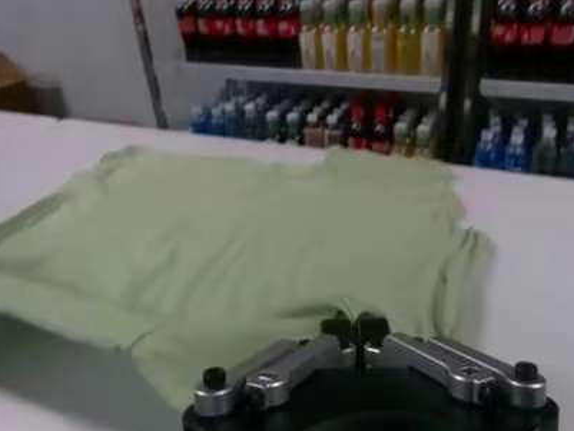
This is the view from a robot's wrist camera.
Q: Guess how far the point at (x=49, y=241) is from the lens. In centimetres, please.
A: About 57.4 centimetres.
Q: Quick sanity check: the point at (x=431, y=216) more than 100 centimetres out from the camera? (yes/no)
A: No
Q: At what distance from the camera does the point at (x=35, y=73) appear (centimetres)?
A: Close to 275.0 centimetres.
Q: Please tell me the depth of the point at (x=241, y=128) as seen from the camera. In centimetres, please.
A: About 163.0 centimetres.
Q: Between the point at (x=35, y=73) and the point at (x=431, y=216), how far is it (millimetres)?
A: Just about 2808 millimetres.
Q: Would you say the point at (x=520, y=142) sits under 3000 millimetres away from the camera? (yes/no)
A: Yes
